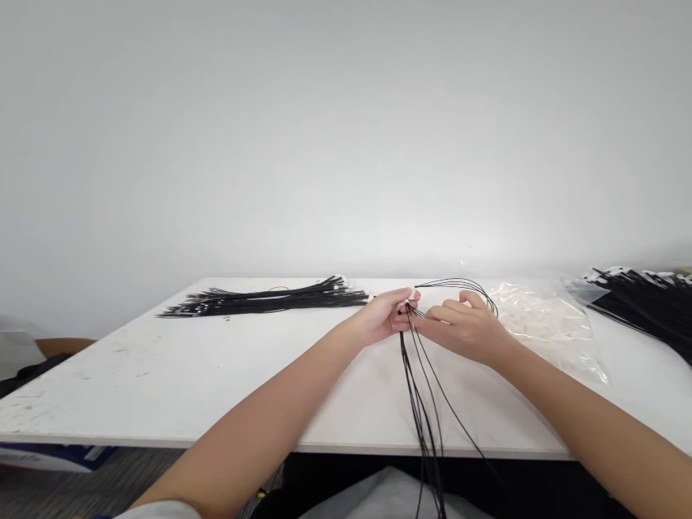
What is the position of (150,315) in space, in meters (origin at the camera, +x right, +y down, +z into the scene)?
(-0.373, 0.140, 0.581)

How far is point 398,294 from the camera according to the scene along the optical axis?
36.8 centimetres

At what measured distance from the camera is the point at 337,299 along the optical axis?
21.44 inches

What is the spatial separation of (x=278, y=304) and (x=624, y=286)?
680 millimetres

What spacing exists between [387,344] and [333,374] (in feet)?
0.411

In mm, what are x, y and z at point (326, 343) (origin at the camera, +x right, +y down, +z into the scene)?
(-22, 139, 341)

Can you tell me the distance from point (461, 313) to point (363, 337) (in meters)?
0.134

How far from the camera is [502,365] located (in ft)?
0.888

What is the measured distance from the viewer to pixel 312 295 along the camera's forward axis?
0.570 meters

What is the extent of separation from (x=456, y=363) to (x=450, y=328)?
0.115 meters

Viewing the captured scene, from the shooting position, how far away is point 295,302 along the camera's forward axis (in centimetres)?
55.6

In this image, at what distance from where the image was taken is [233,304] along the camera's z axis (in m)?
0.567

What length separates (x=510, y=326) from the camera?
1.228ft

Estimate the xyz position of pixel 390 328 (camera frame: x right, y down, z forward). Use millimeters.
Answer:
(66, 131, 372)

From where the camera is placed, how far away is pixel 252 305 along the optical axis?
22.15 inches

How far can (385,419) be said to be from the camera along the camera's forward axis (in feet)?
0.970
